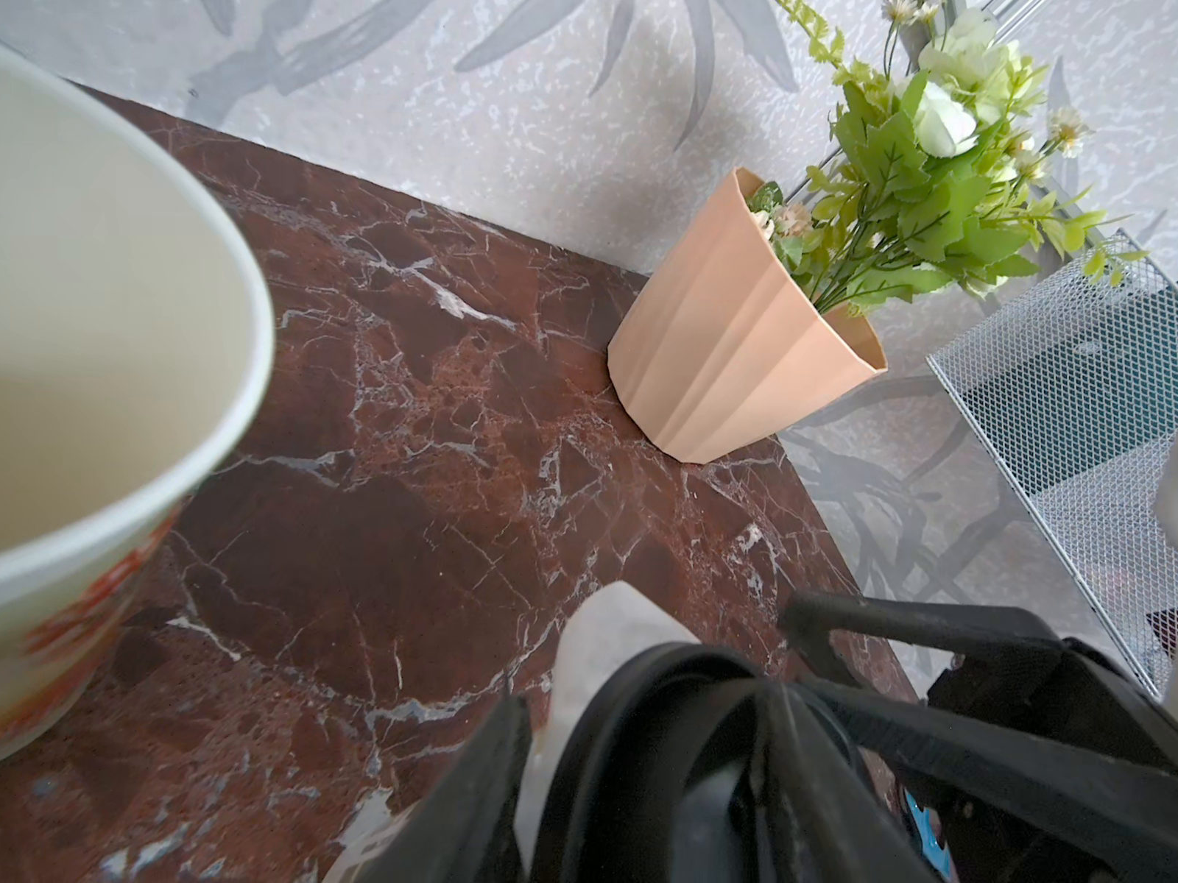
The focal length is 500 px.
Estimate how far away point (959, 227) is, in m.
0.301
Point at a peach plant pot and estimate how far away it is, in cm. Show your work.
Pixel: (727, 360)
Edge pixels: (665, 258), (790, 424)
Size in pixels = sqrt((790 - 665)^2 + (424 - 258)^2) = 208 px
Real size ≈ 16.6 cm
Depth = focal length * real size / size in pixels = 500 * 16.6 / 208 = 39.9 cm
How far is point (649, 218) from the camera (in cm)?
59.0
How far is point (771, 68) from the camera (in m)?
0.506
